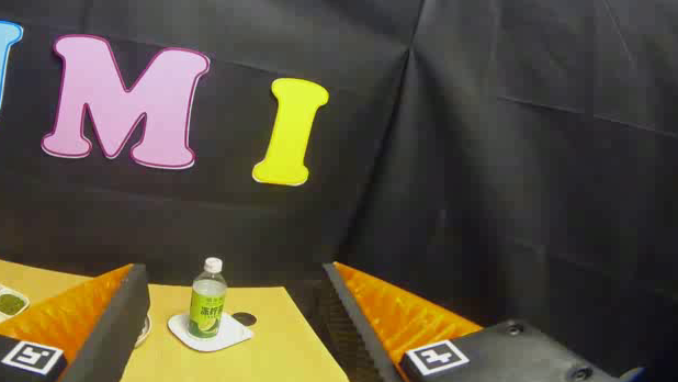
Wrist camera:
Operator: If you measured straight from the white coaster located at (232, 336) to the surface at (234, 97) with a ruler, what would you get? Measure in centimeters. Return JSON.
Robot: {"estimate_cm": 61.6}
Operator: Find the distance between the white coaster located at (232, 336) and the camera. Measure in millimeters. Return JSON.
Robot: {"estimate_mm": 623}
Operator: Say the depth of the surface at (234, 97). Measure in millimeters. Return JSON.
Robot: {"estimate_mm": 804}
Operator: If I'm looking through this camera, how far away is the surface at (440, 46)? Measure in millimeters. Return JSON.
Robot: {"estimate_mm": 913}
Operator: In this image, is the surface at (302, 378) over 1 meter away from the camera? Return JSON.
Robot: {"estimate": false}
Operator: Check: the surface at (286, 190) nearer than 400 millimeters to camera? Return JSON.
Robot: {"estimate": false}
